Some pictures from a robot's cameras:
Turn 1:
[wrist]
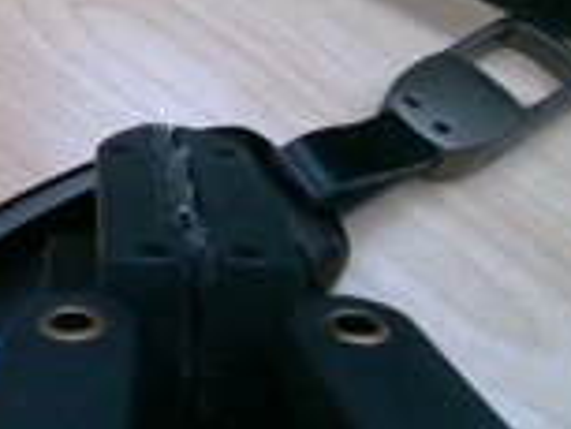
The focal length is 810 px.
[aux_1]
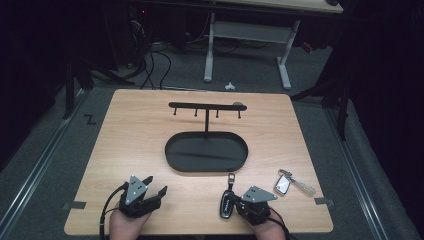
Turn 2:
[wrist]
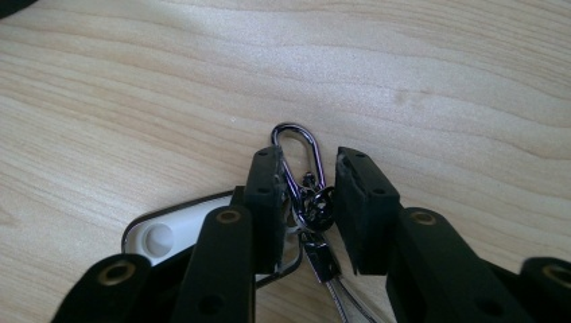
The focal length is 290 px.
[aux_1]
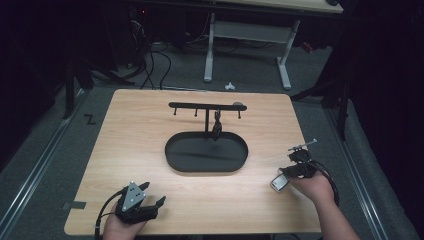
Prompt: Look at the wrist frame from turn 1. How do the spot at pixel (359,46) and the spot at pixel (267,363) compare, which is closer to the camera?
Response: spot at pixel (267,363)

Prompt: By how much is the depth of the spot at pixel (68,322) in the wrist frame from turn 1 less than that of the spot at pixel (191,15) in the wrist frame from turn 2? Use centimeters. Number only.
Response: 5.7

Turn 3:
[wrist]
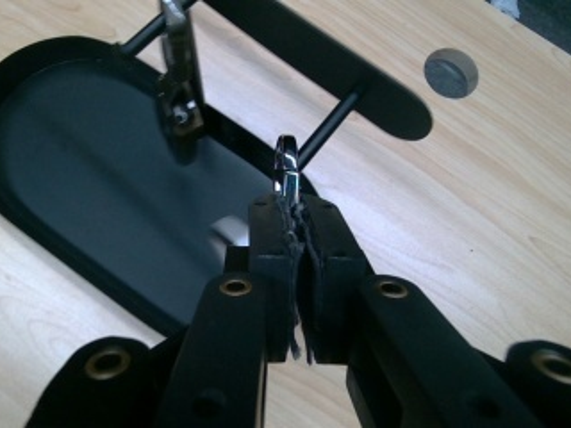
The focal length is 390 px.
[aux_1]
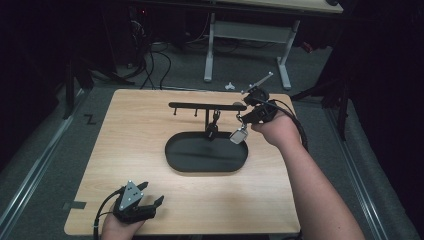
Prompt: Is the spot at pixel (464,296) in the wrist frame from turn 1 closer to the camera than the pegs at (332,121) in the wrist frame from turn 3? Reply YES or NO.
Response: NO

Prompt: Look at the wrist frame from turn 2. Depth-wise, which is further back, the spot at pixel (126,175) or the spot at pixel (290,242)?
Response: spot at pixel (126,175)

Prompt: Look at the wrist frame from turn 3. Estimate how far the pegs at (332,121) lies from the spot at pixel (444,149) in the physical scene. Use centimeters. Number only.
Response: 25.9

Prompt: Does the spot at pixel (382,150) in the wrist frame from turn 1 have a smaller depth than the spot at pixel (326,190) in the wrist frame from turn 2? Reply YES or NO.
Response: NO

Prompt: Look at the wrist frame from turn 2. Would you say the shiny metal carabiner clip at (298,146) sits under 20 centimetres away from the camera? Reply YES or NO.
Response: YES

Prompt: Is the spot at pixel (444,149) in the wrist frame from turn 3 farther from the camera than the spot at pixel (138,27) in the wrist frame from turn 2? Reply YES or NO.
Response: YES

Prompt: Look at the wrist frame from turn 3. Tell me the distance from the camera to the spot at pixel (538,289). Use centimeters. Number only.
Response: 32.5

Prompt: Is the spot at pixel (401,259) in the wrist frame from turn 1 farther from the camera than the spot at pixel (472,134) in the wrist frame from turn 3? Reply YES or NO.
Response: NO

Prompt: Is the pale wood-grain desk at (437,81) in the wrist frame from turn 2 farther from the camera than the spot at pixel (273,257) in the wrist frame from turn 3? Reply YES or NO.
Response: YES

